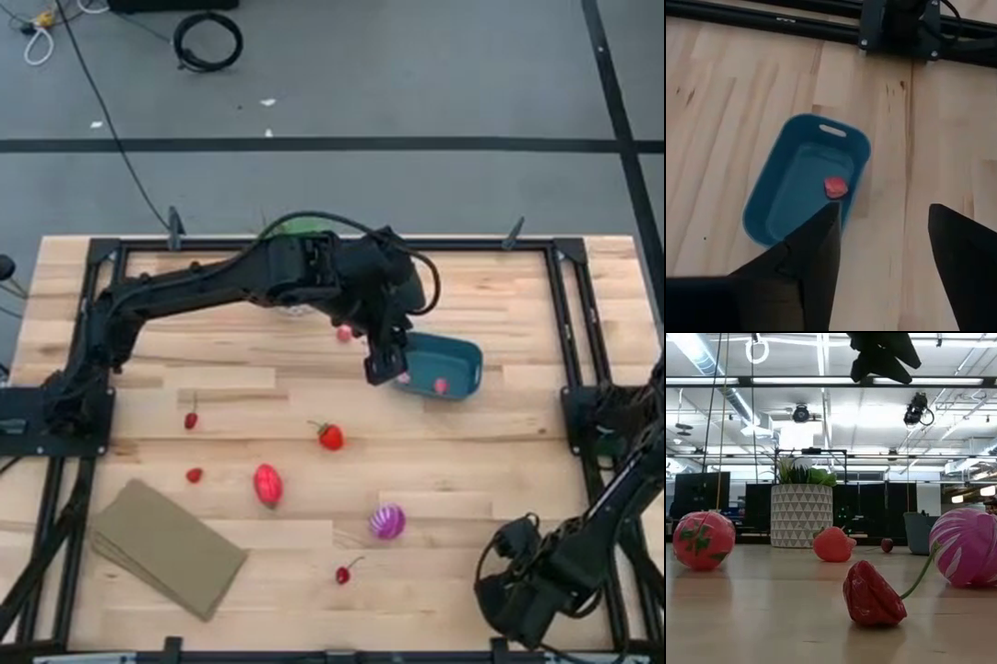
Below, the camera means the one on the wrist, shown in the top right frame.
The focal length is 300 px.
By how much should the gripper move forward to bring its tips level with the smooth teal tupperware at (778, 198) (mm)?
233 millimetres.

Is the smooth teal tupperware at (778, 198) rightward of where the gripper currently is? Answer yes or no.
No.

